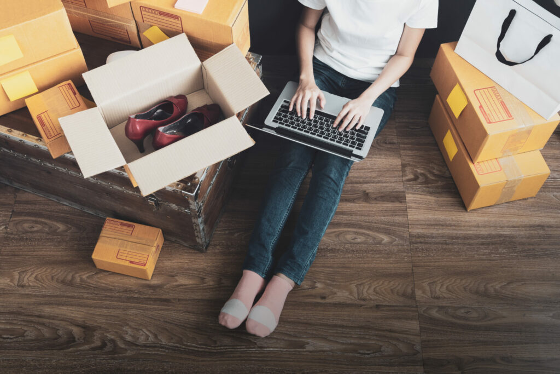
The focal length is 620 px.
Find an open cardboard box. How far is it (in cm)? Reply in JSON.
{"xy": [150, 91], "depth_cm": 177.7}
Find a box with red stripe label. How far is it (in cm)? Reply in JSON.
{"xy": [486, 171], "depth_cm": 198.6}
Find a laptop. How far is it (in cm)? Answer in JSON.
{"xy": [321, 126], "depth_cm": 187.8}
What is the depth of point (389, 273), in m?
1.963
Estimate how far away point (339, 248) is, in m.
2.005
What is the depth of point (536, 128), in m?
1.922
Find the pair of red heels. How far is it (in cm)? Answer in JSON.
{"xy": [169, 121], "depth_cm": 176.6}
